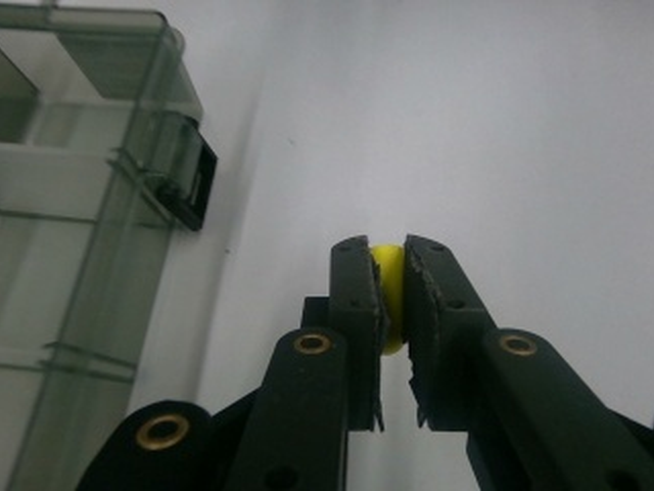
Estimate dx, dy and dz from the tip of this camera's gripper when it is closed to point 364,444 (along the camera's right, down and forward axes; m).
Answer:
(-0.004, 0.048, 0.011)

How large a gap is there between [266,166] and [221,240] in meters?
0.031

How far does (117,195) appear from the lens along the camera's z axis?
0.111m

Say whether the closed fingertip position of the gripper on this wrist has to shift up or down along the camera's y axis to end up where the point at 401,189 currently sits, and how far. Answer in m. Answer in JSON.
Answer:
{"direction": "up", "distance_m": 0.027}

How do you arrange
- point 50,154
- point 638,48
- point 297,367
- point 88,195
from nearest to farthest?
point 297,367, point 50,154, point 88,195, point 638,48

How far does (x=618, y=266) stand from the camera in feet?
0.457

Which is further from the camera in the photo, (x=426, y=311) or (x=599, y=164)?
(x=599, y=164)

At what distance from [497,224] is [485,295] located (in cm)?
2.6

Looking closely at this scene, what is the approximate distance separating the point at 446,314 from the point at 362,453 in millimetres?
71

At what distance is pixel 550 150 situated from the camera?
0.156 m

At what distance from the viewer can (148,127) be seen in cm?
12.0

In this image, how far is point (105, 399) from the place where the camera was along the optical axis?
4.54 inches

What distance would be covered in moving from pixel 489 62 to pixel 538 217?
6.8cm

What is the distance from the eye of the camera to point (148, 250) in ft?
0.430

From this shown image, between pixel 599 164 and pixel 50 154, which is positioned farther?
pixel 599 164

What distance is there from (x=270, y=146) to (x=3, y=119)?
9.0 centimetres

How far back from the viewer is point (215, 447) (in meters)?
0.057

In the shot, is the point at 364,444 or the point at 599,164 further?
the point at 599,164

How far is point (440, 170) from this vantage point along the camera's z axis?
15.5cm

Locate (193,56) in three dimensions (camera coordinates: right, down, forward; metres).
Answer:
(-0.053, -0.075, 0.179)

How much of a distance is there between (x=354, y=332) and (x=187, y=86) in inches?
4.32

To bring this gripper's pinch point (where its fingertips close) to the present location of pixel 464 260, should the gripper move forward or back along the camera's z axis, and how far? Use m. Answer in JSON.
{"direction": "forward", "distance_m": 0.029}

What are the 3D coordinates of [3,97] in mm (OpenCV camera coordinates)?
(-109, -50, 154)

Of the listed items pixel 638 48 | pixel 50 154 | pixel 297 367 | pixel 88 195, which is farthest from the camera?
pixel 638 48

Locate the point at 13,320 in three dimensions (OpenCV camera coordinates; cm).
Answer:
(-9.7, 2.3, 14.1)

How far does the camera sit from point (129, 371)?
0.422ft

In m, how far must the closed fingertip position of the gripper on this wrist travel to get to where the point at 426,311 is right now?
0.035
